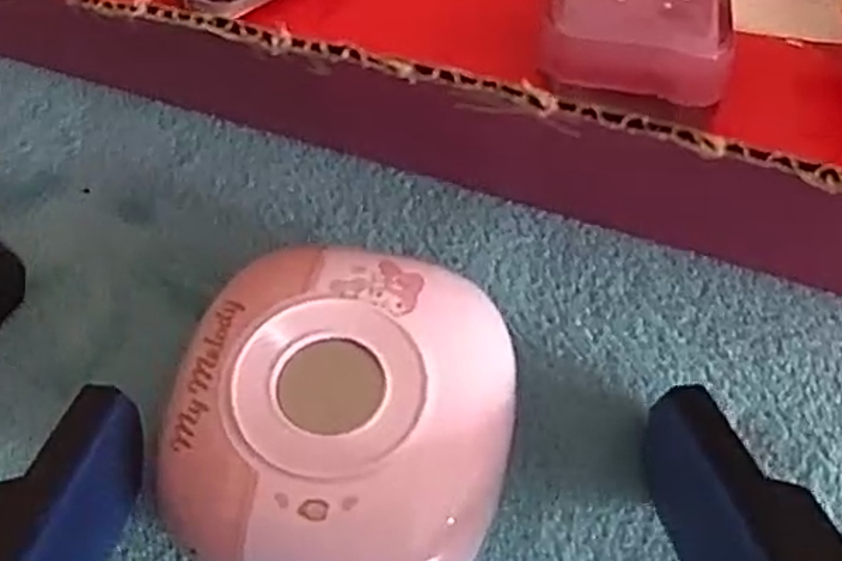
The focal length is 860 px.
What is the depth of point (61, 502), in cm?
8.4
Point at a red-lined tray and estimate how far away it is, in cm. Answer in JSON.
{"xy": [808, 184], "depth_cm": 9.6}
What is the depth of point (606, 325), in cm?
13.1
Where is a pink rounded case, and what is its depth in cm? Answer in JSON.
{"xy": [340, 447], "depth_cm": 9.9}
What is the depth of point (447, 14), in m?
0.176
